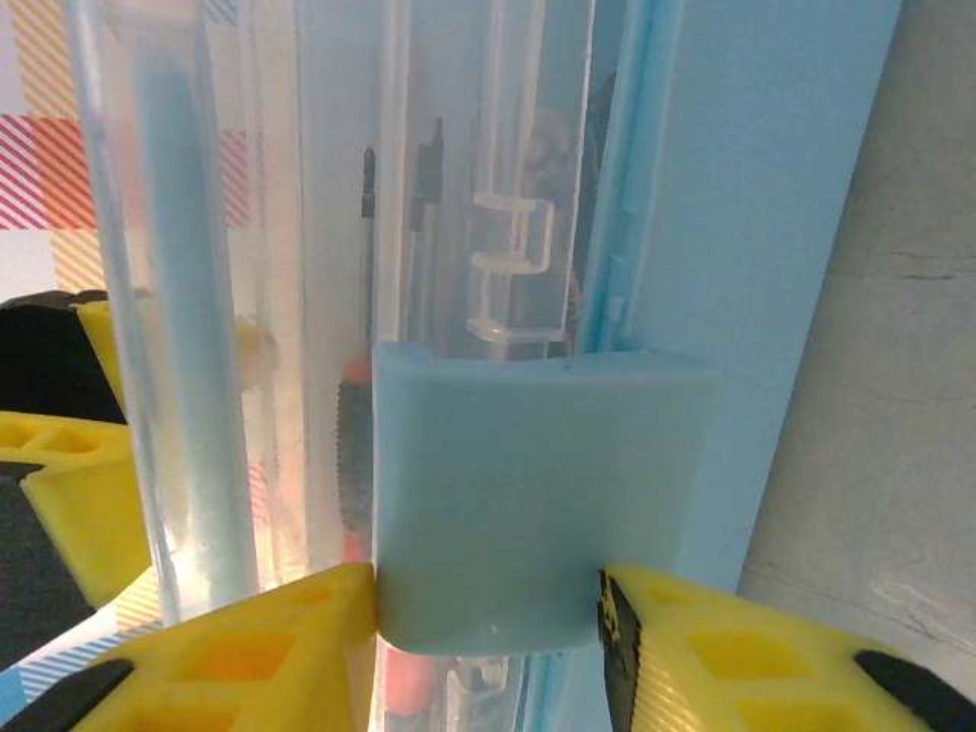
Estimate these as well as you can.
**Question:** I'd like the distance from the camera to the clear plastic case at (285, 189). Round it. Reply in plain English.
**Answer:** Depth: 9 centimeters.

